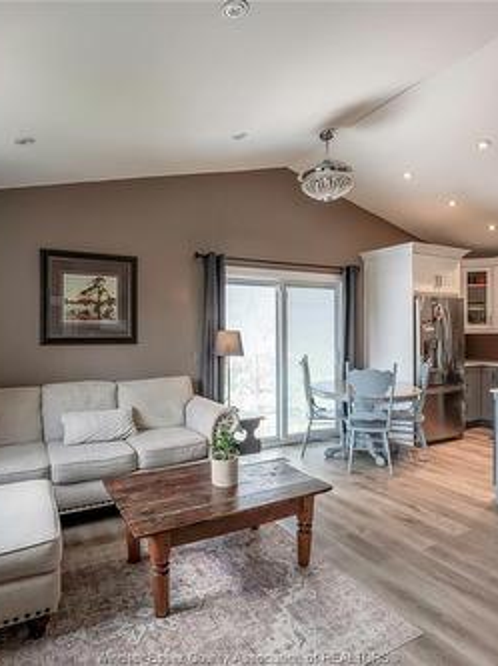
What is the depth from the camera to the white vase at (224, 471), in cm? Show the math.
Edge pixels: (224, 458), (224, 488)
True size parallel to the image plane ~ 17.2 cm
Size in pixels = 488 - 458 = 30 px
Focal length ~ 430 px
Distance = focal length * true size / size in pixels = 430 * 17.2 / 30 = 246.5 cm
